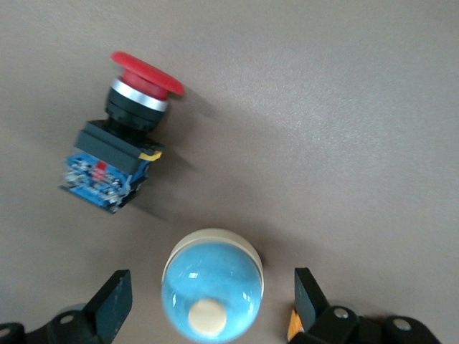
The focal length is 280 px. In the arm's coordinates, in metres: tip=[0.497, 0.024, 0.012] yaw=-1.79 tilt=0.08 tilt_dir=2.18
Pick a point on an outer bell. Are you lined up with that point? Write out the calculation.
Outer bell: pixel (213, 287)
Spot straight below the gripper: (212, 274)
Offset right in the picture: about 0.002 m
Offset up in the picture: about 0.004 m
Picture right, in the arm's axes = (cos(yaw), sin(yaw)) = (cos(-1.79), sin(-1.79)) = (-0.217, -0.976)
Picture up, in the arm's axes = (-sin(yaw), cos(yaw)) = (0.976, -0.217)
Move = offset right * picture right + offset up * picture up = 0.002 * (-0.217, -0.976) + 0.004 * (0.976, -0.217) = (0.003, -0.003) m
New position = tip + move = (0.497, 0.024) + (0.003, -0.003) = (0.500, 0.021) m
Distance to move = sqrt(0.003^2 + (-0.003)^2) = 0.004 m
Lined up (within 0.02 m)? 0.004 < 0.02, so yes
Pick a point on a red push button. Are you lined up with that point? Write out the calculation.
Red push button: pixel (126, 143)
Spot straight below the gripper: (212, 274)
Offset right in the picture: about -0.040 m
Offset up in the picture: about 0.078 m
Picture right, in the arm's axes = (cos(yaw), sin(yaw)) = (cos(-1.79), sin(-1.79)) = (-0.217, -0.976)
Picture up, in the arm's axes = (-sin(yaw), cos(yaw)) = (0.976, -0.217)
Move = offset right * picture right + offset up * picture up = -0.040 * (-0.217, -0.976) + 0.078 * (0.976, -0.217) = (0.085, 0.022) m
New position = tip + move = (0.497, 0.024) + (0.085, 0.022) = (0.582, 0.046) m
Distance to move = sqrt(0.085^2 + 0.022^2) = 0.088 m
Lined up (within 0.02 m)? 0.088 >= 0.02, so no
